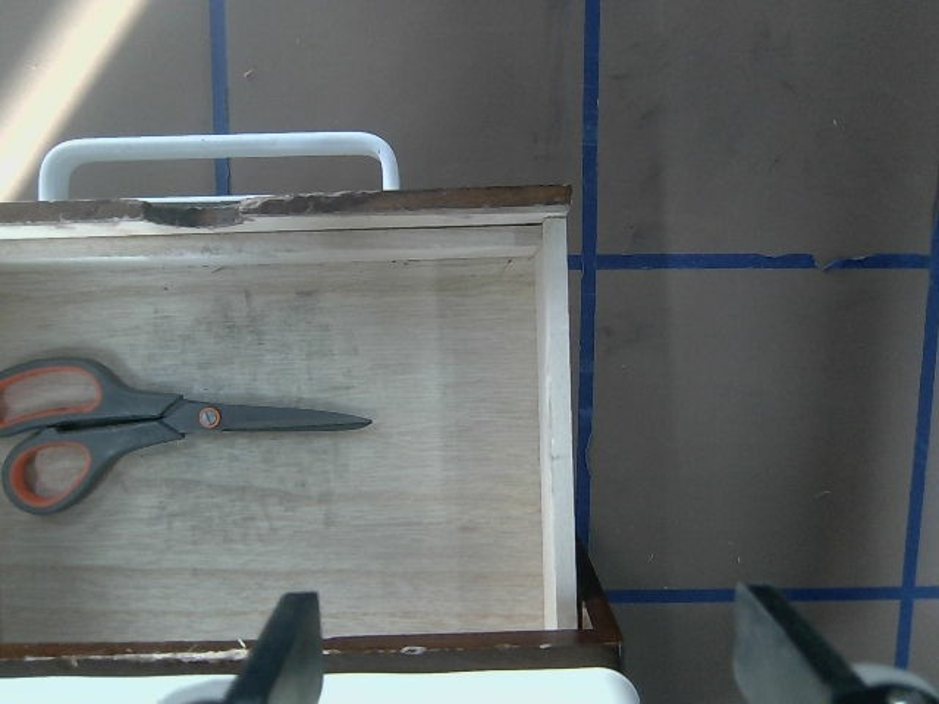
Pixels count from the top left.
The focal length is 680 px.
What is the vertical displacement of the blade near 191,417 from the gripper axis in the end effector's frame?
Up 0.3 in.

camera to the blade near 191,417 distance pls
Around 13.4 in.

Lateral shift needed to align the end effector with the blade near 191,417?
Left 6.1 in.

